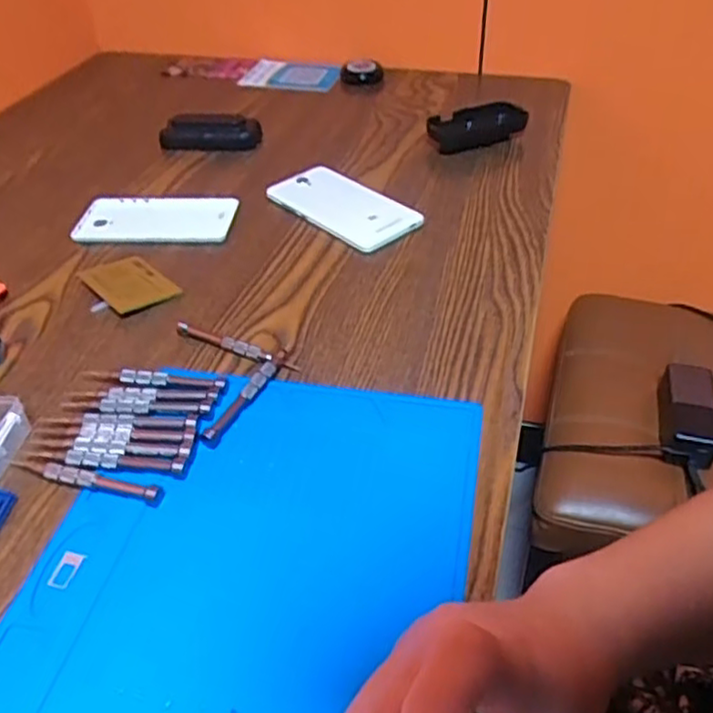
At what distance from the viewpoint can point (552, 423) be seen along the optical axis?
0.841 metres

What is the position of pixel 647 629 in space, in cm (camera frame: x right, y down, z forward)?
(12.8, 12.0, 29.4)

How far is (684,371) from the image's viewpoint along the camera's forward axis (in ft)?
2.689

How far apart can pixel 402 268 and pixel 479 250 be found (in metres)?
0.075

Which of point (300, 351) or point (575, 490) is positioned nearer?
point (300, 351)

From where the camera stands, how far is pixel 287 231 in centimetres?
63.4

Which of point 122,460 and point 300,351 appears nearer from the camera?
point 122,460

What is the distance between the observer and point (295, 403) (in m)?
0.460

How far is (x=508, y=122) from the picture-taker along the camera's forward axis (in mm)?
743

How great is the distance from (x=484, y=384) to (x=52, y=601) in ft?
0.959

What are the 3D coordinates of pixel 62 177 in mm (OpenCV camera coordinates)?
(-311, -190, 726)

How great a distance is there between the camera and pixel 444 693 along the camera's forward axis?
191mm

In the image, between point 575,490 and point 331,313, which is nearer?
point 331,313

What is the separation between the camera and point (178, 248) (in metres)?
0.616

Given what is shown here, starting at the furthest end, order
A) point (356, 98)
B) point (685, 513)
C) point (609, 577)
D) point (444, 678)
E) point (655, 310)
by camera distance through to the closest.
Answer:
1. point (655, 310)
2. point (356, 98)
3. point (685, 513)
4. point (609, 577)
5. point (444, 678)

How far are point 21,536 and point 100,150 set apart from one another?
20.84 inches

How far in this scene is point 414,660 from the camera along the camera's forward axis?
239 millimetres

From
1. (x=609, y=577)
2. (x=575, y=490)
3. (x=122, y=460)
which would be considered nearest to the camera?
(x=609, y=577)

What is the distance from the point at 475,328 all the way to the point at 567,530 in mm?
358

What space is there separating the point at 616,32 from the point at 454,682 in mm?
823

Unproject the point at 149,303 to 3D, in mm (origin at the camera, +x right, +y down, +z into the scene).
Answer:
(-165, -42, 547)

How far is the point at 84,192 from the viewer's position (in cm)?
70.3

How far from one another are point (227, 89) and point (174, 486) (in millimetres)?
685
